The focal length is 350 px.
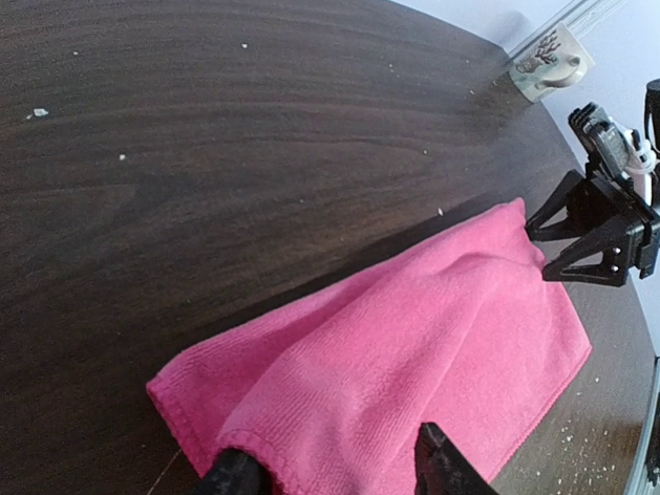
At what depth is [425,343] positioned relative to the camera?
15.3 cm

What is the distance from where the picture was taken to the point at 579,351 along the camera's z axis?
0.749 feet

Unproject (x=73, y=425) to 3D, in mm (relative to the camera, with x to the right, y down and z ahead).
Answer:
(-93, 63, 94)

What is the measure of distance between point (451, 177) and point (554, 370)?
6.68 inches

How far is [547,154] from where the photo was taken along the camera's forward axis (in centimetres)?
43.5

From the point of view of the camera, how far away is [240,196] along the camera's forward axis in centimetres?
16.6

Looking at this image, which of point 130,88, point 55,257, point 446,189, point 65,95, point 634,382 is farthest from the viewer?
point 634,382

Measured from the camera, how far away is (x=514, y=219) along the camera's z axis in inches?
9.94

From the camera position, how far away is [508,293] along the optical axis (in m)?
0.22

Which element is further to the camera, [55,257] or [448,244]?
[448,244]

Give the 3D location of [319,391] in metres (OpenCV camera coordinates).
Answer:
(-0.004, 0.050, 0.115)

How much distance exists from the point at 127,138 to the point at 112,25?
3.83 inches

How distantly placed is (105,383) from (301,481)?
0.08 m

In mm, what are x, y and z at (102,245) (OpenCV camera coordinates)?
(-93, -1, 124)

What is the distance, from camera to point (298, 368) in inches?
4.76

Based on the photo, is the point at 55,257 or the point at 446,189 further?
the point at 446,189

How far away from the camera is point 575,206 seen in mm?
258

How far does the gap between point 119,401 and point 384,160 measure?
0.20 m

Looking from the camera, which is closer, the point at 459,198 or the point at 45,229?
the point at 45,229

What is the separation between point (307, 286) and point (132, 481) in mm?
115

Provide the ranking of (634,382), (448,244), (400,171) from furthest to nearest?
1. (634,382)
2. (400,171)
3. (448,244)

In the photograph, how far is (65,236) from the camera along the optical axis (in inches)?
4.61

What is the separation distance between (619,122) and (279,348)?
0.76 meters
